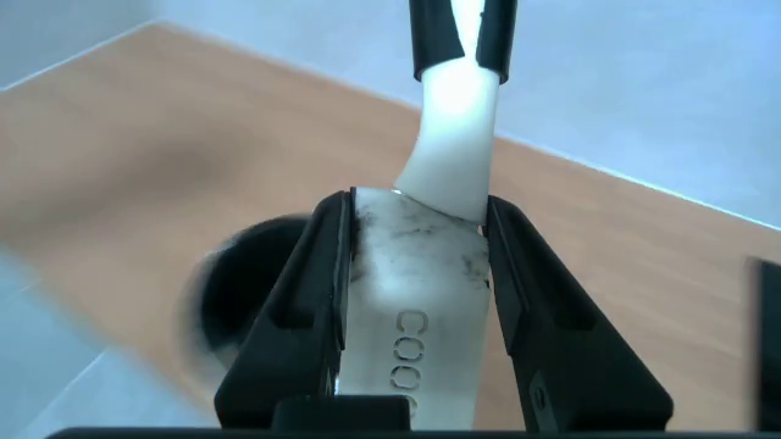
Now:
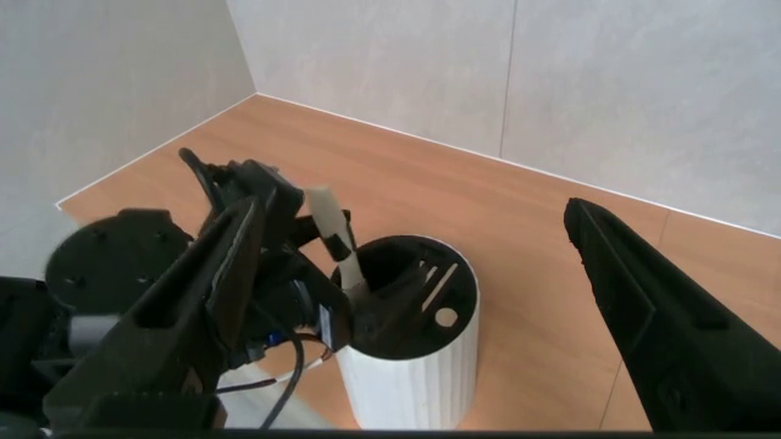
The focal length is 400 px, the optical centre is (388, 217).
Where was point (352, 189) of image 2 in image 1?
[274, 146]
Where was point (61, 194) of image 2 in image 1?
out of view
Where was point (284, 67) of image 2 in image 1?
out of view
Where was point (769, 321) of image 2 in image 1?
[706, 305]
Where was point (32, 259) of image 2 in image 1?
out of view
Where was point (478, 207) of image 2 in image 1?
hidden
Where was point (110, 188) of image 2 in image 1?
out of view
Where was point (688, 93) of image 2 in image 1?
[654, 53]
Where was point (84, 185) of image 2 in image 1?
out of view
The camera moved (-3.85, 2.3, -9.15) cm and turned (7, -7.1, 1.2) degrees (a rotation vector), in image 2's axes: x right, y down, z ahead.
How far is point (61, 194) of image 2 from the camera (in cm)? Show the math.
Same point in image 1: out of view, so can't triangulate
Depth ≈ 88.5 cm
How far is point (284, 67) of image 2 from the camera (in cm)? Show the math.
Same point in image 1: out of view, so can't triangulate
Depth ≈ 107.1 cm
